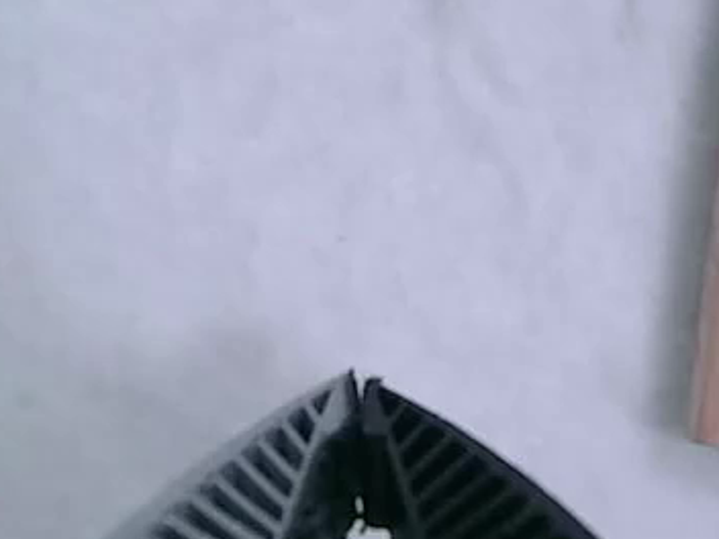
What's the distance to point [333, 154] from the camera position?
About 137 mm from the camera.
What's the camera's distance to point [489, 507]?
It's roughly 106 mm from the lens.
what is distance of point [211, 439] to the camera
I'd say 137 mm.
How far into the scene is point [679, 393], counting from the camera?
That's 129 mm.
